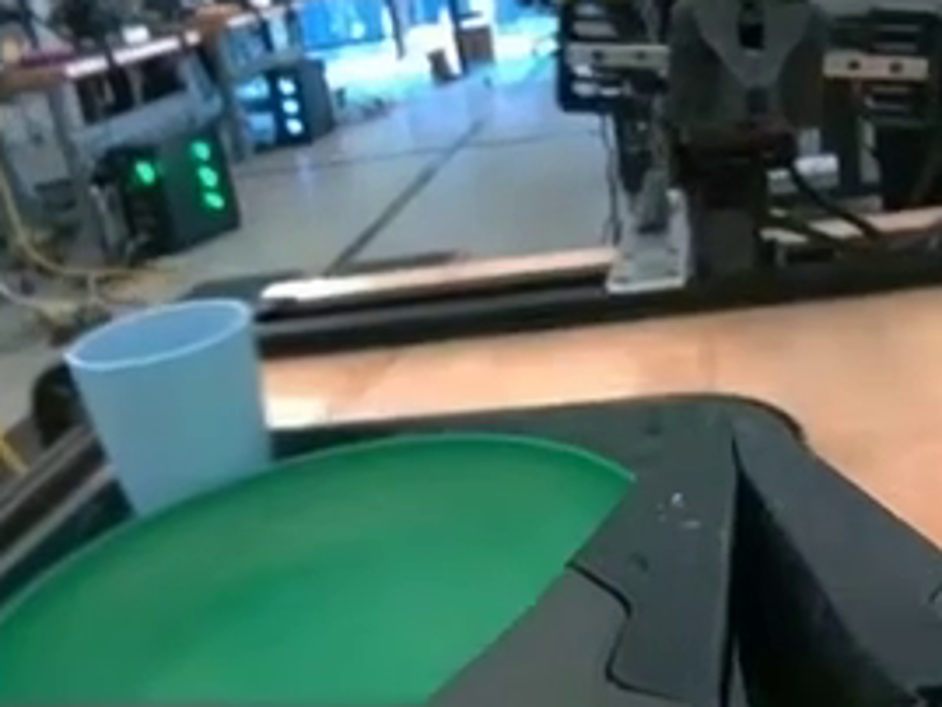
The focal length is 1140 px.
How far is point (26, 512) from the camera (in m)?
0.553
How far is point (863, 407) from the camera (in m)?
0.574
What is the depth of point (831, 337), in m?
0.670
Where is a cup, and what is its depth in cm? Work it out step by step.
Position in the image: (166, 369)
Endpoints: (93, 430), (259, 374)
Size in the image = sqrt((259 - 93)^2 + (430 - 374)^2) = 175 px
Real size ≈ 7.2 cm
Depth = focal length * real size / size in the image = 1140 * 7.2 / 175 = 46.9 cm
